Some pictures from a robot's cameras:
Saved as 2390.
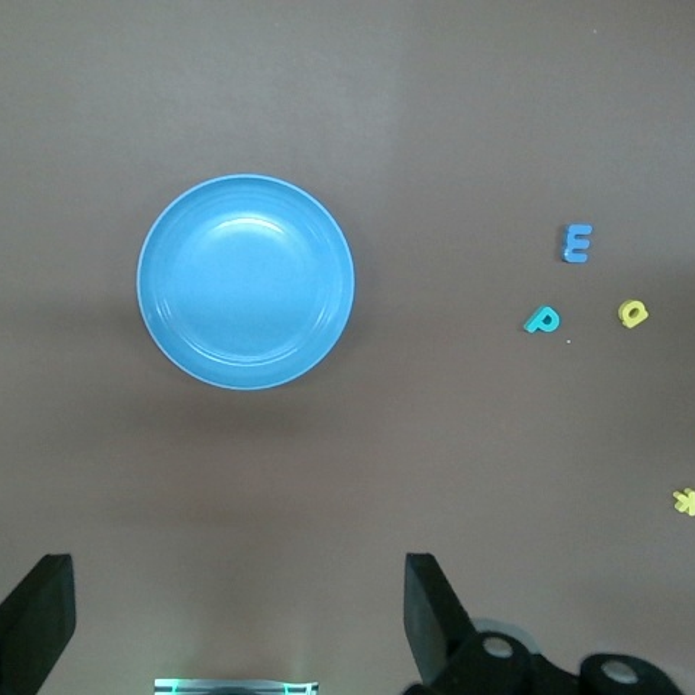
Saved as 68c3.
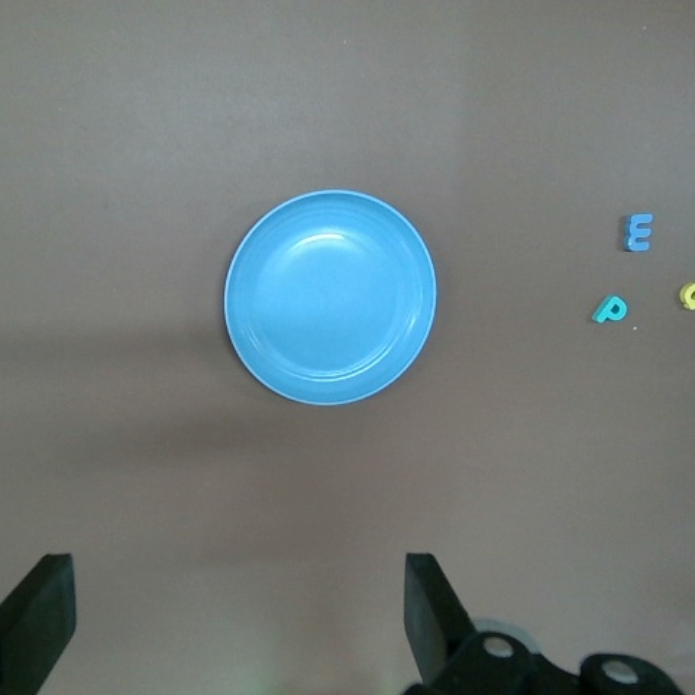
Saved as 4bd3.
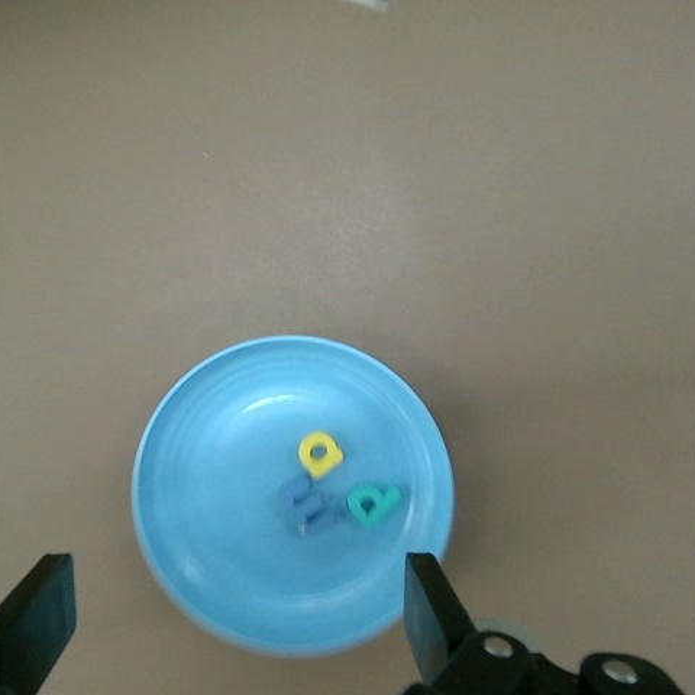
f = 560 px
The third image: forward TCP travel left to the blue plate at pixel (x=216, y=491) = 20.1 centimeters
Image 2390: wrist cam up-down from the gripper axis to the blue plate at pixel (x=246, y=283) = Up by 9.6 centimeters
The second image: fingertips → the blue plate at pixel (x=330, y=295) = 39.0 centimeters
